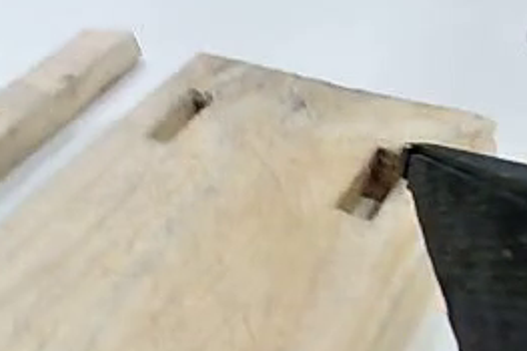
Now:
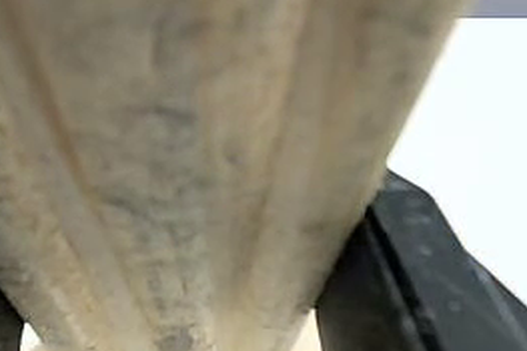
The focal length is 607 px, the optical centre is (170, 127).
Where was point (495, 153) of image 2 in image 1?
[424, 36]
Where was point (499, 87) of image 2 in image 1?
out of view
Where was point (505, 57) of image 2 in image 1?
out of view
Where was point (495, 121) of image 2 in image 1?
[426, 7]
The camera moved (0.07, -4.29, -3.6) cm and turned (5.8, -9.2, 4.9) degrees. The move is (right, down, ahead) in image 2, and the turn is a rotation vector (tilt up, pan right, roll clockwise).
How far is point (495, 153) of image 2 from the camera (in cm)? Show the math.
Same point in image 1: (424, 36)
Lens distortion: small
With the camera's turn undone = (424, 36) rotated by (-5.8, 9.2, -4.9) degrees = (537, 66)
Disparity in y = 66 - 153 = -87 px
Pixels from centre = 66 - 127 = -61 px
Depth = (focal length · move down - pixels from centre · move ahead) / disparity = (607 · (-4.29) - (-61) · (-3.6)) / (-87) = (-2604.03 - 219.6) / (-87) = -2823.63 / (-87) = 32.5 cm
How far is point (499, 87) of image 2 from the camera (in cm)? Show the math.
Same point in image 1: out of view, so can't triangulate
Estimated depth ≈ 37.1 cm
